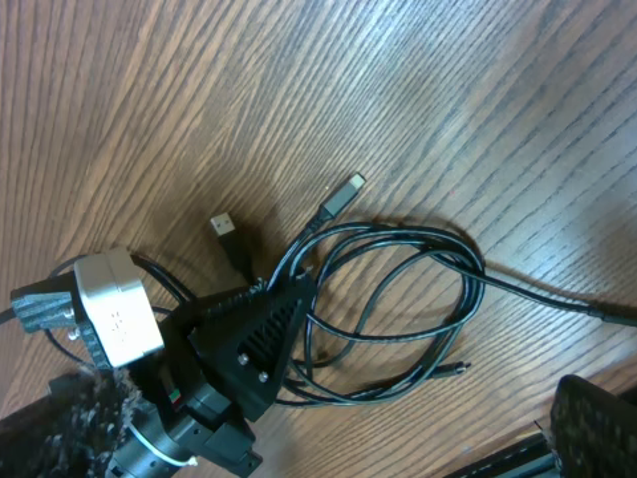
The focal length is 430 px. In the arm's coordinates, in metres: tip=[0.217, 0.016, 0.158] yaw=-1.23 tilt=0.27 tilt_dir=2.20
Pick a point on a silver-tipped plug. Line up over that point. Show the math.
Silver-tipped plug: at (347, 191)
Going straight down, the gripper lands at: (425, 158)
Gap right in the image ≈ -0.044 m
Gap up in the image ≈ -0.025 m
Image right, in the arm's axes = (cos(yaw), sin(yaw)) = (cos(-1.23), sin(-1.23)) = (0.334, -0.942)
Image up, in the arm's axes = (-sin(yaw), cos(yaw)) = (0.942, 0.334)
Move = gap right × image right + gap up × image up = -0.044 × (0.334, -0.942) + (-0.025) × (0.942, 0.334) = (-0.038, 0.033) m
New position = tip + move = (0.217, 0.016) + (-0.038, 0.033) = (0.179, 0.049) m
Distance to move = √((-0.038)² + 0.033²) = 0.050 m
Already lined up (within 0.02 m)? 0.050 ≥ 0.02, so no
